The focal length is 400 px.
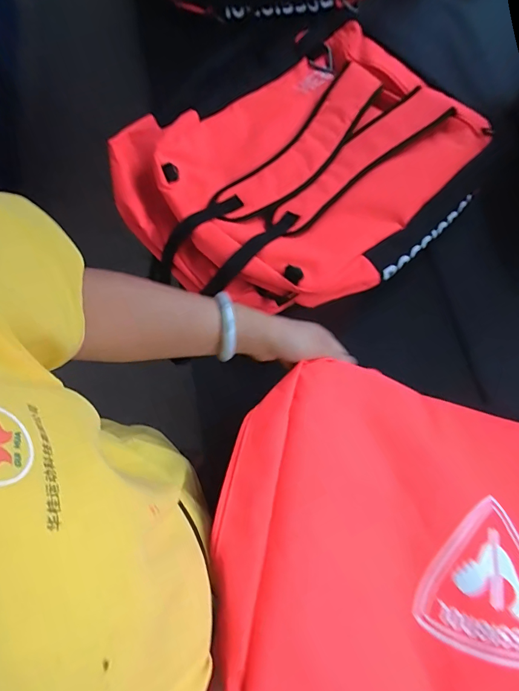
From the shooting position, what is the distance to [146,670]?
0.666 feet

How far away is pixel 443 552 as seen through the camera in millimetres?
403

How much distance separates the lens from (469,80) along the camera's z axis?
3.408 ft

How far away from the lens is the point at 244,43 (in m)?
0.838

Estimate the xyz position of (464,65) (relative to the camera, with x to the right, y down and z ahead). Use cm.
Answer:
(51.8, -71.0, 101.0)

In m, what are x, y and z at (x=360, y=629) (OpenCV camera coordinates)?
(0.096, 0.271, 0.379)

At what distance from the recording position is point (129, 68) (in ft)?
3.252

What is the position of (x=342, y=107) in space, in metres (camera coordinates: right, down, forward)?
(0.141, -0.403, 0.675)

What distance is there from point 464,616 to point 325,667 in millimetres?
145

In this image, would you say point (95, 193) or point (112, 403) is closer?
point (112, 403)

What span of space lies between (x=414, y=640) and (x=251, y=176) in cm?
62.7

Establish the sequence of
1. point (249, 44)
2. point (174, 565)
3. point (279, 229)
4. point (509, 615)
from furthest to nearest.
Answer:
point (249, 44) → point (279, 229) → point (509, 615) → point (174, 565)

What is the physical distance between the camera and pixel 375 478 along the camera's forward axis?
43.4 centimetres

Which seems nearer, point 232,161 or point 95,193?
point 232,161

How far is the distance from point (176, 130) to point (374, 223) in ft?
1.109

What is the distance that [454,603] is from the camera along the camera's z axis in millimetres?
390

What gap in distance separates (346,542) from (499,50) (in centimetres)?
123.5

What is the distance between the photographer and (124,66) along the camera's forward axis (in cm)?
99.3

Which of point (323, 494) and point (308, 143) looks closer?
point (323, 494)

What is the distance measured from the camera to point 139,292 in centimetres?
37.8

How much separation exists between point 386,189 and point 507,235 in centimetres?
23.3

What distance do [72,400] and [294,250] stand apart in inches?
15.70

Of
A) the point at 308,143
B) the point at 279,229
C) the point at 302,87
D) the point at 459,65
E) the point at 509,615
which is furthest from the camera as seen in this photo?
the point at 459,65
